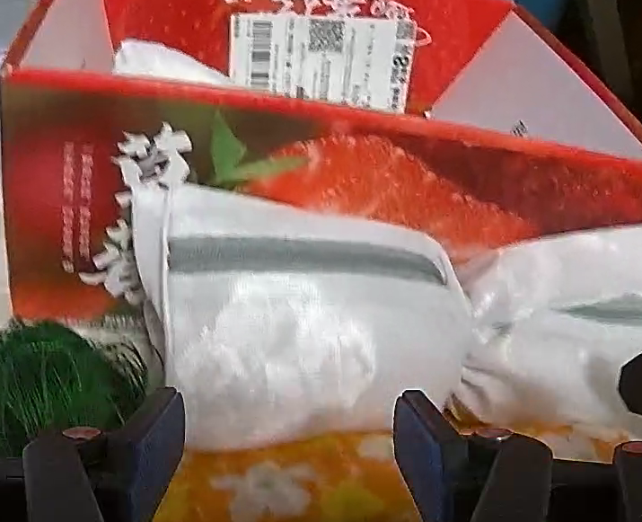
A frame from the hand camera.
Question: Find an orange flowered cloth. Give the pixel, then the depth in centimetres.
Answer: (280, 491), 19 centimetres

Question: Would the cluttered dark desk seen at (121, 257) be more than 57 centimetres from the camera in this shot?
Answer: not in frame

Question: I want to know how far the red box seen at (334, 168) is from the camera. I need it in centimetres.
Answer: 26

